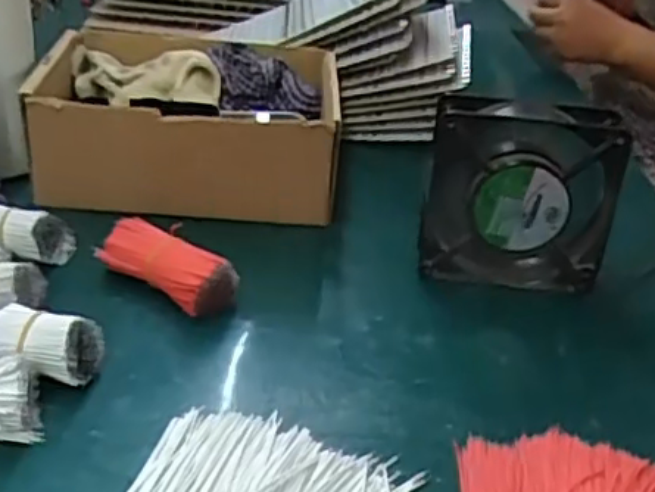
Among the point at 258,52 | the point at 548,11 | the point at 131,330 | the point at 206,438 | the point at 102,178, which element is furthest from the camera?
the point at 548,11

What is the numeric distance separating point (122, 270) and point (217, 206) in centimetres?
10.0

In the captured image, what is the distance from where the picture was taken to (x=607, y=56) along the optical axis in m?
1.068

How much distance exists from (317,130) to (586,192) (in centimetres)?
18.2

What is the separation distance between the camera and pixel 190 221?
0.611 m

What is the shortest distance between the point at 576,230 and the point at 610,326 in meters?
0.067

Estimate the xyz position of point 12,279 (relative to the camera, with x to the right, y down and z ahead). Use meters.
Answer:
(-0.171, 0.018, 0.464)

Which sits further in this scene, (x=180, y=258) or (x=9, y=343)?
(x=180, y=258)

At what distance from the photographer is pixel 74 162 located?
1.801ft

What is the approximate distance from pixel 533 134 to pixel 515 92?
623 millimetres

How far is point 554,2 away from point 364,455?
31.04 inches

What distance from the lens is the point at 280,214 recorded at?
609 mm

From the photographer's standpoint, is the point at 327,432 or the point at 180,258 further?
the point at 180,258

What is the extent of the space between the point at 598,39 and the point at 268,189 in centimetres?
64.7

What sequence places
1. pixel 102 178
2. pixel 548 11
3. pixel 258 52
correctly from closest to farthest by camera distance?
pixel 102 178
pixel 258 52
pixel 548 11

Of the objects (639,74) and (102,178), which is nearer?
(102,178)

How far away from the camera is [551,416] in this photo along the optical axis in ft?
1.496

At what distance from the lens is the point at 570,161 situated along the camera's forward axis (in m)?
0.529

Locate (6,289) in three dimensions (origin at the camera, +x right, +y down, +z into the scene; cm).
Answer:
(-17.2, 2.3, 45.9)

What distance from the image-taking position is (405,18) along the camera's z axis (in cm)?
73.8

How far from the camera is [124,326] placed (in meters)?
0.483

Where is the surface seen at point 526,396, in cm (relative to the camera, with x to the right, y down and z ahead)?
(11.1, 8.4, 46.8)

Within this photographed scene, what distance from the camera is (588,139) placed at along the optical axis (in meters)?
0.528
